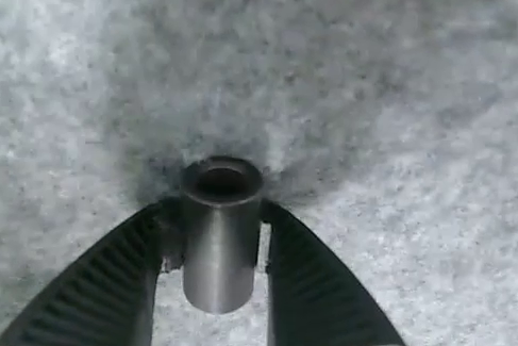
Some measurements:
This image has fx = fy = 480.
The width across the dark metal sleeve at (221, 185) works out to eighteen millimetres.
The overall length of the dark metal sleeve at (221, 185) works out to thirty-nine millimetres.
The range from the camera to the dark metal sleeve at (221, 185) is one hundred fifteen millimetres.
